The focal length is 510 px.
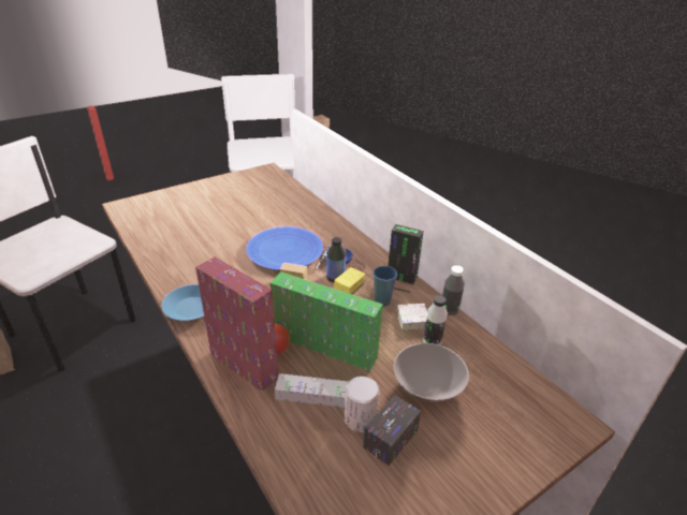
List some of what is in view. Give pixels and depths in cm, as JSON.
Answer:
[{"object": "box", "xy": [238, 322], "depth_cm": 115.1}, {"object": "bottle", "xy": [436, 321], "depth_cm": 131.4}, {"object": "sponge", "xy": [350, 281], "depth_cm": 153.4}]

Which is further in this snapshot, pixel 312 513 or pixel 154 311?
pixel 154 311

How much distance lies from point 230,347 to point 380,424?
41.0cm

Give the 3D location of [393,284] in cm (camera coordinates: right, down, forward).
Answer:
(14.3, 7.9, 146.1)

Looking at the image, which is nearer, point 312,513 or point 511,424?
point 312,513

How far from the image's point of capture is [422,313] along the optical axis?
56.75 inches

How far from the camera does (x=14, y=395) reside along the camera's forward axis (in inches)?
83.10

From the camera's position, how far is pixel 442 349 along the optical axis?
130.1 centimetres

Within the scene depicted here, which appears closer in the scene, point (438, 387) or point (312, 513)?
point (312, 513)

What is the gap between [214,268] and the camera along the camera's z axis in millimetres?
1162

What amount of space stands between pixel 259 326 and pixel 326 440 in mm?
295

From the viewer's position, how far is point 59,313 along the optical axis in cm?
252.0

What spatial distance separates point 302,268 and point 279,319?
253 mm

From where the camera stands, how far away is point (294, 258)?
66.43 inches

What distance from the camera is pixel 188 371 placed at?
2239mm

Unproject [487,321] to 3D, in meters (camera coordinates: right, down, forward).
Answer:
(0.450, 0.199, 1.584)

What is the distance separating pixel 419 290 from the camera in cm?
157.3

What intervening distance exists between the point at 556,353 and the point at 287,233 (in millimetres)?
947
